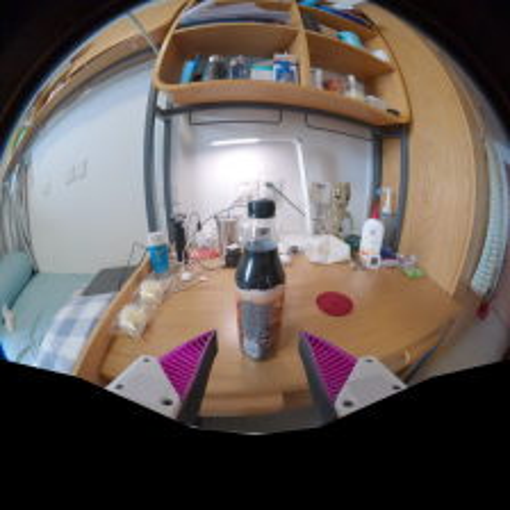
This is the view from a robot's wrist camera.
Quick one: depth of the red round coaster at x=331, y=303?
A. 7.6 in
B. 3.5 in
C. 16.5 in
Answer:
C
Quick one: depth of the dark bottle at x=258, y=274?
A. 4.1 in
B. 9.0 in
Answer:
B
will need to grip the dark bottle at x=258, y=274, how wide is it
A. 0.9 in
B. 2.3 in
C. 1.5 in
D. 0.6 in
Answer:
B
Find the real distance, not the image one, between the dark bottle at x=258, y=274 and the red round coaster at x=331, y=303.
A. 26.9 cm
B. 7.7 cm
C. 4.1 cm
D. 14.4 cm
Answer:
A
